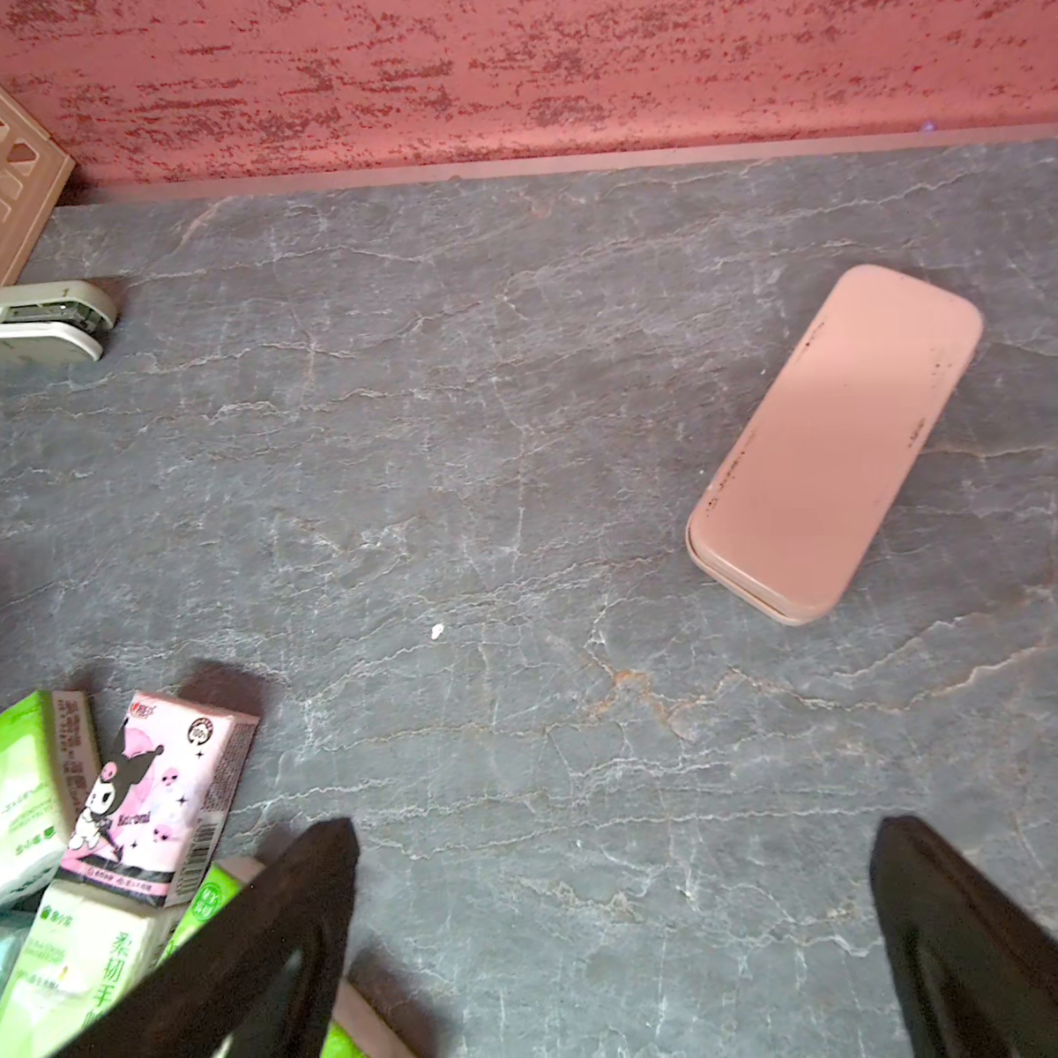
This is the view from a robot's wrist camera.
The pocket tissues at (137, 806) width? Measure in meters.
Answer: 0.056 meters.
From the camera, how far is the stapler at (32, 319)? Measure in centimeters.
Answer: 37.3 centimeters.
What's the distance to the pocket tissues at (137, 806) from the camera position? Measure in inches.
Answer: 9.9 inches.
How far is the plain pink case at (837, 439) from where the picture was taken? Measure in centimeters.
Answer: 26.1 centimeters.
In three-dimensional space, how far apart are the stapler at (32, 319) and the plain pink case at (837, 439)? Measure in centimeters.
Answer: 48.4 centimeters.
